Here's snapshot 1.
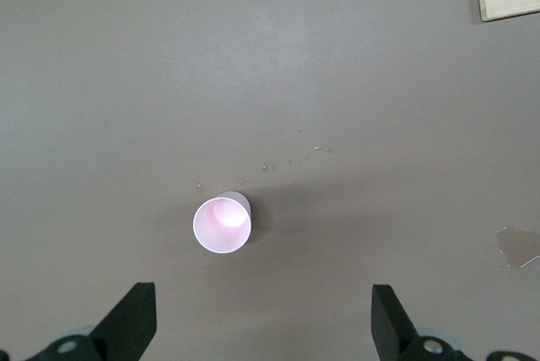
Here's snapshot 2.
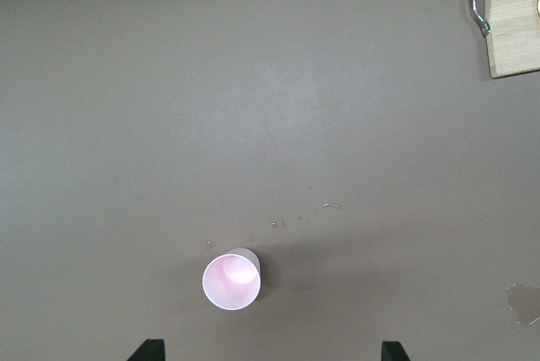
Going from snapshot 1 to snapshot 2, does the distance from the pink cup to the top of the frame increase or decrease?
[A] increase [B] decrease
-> [A]
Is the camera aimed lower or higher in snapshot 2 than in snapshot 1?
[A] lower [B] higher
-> [B]
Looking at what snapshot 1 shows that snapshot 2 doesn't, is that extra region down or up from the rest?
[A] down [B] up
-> [A]
